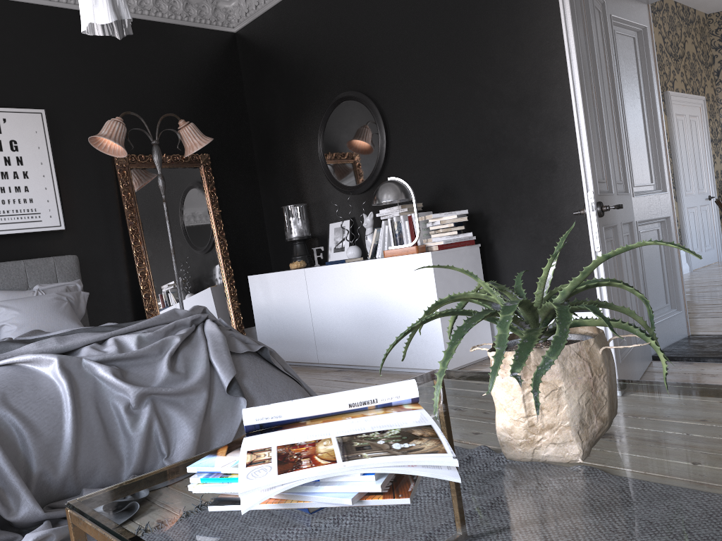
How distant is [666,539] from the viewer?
2.42 ft

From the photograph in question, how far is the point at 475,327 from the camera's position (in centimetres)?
461

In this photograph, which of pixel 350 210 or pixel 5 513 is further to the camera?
pixel 350 210

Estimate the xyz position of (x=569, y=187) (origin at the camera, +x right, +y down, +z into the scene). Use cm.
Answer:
(141, -65, 422)

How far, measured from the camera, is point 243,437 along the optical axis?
1170 mm

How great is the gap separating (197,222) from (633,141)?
13.4 ft

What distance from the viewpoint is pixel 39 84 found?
5459 millimetres

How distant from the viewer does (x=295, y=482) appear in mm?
888

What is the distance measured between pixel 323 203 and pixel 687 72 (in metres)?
6.50

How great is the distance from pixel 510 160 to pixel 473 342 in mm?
1349

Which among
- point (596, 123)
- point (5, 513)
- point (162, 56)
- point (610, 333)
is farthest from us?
point (162, 56)

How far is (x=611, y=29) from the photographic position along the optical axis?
13.0 ft

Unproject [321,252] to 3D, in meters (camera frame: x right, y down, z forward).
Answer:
(-0.40, -0.31, 6.28)

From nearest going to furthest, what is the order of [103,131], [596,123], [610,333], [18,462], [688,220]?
1. [18,462]
2. [610,333]
3. [596,123]
4. [103,131]
5. [688,220]

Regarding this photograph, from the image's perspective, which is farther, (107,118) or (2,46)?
(107,118)

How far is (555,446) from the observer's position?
1.01 meters

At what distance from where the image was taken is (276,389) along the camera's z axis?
3.45m

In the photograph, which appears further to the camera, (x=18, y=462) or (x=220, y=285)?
(x=220, y=285)

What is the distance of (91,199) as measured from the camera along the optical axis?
569 centimetres

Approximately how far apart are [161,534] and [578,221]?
12.4ft

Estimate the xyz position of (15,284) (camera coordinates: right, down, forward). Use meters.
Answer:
(-2.81, 0.01, 5.08)

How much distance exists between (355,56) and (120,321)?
3228mm

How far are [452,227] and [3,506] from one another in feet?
10.7
